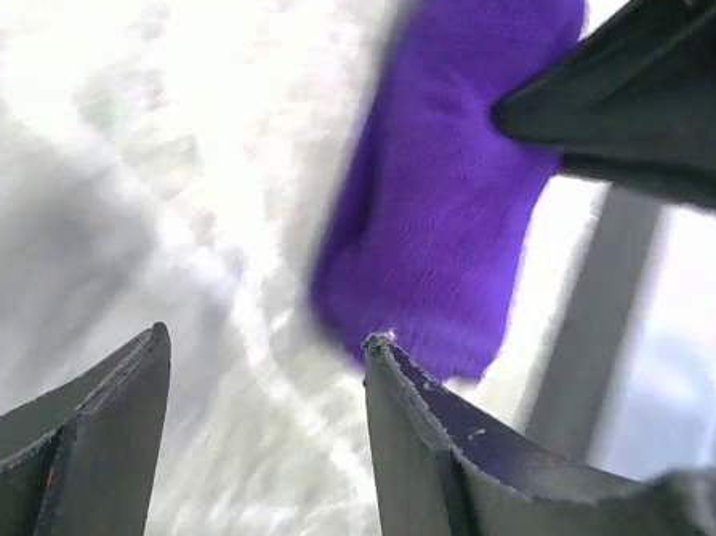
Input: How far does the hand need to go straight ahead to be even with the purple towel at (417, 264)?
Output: 0.051 m
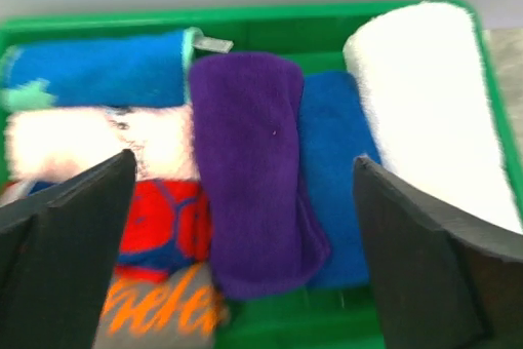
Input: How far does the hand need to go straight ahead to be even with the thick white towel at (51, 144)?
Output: 0.072 m
